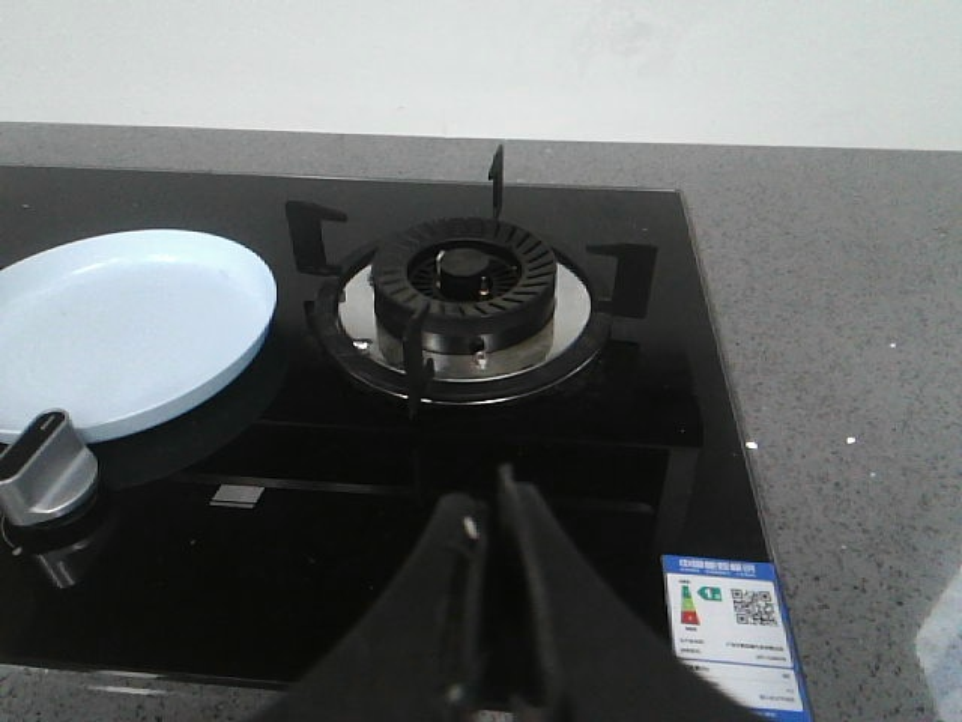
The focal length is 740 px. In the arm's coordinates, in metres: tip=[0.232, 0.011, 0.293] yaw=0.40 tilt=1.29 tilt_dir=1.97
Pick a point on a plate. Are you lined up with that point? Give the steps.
Plate: pixel (128, 327)
Going straight down, the gripper lands at: (495, 546)
Offset right in the picture ≈ -0.212 m
Offset up in the picture ≈ 0.280 m
Picture right, in the arm's axes = (cos(yaw), sin(yaw)) = (cos(0.40), sin(0.40)) = (0.921, 0.389)
Picture up, in the arm's axes = (-sin(yaw), cos(yaw)) = (-0.389, 0.921)
Move = offset right × picture right + offset up × picture up = -0.212 × (0.921, 0.389) + 0.280 × (-0.389, 0.921) = (-0.304, 0.175) m
Goal = tip + move = (0.232, 0.011) + (-0.304, 0.175) = (-0.072, 0.186) m
Distance to move = √((-0.304)² + 0.175²) = 0.351 m
Lined up (within 0.02 m)? 0.351 ≥ 0.02, so no
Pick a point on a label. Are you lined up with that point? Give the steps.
Label: pixel (726, 608)
Going straight down, the gripper lands at: (495, 546)
Offset right in the picture ≈ 0.089 m
Offset up in the picture ≈ 0.100 m (measured parallel to the ground, though from here the point appears below the landing spot)
Picture right, in the arm's axes = (cos(yaw), sin(yaw)) = (cos(0.40), sin(0.40)) = (0.921, 0.389)
Picture up, in the arm's axes = (-sin(yaw), cos(yaw)) = (-0.389, 0.921)
Move = offset right × picture right + offset up × picture up = 0.089 × (0.921, 0.389) + 0.100 × (-0.389, 0.921) = (0.043, 0.127) m
Goal = tip + move = (0.232, 0.011) + (0.043, 0.127) = (0.275, 0.138) m
Distance to move = √(0.043² + 0.127²) = 0.134 m
Lined up (within 0.02 m)? 0.134 ≥ 0.02, so no
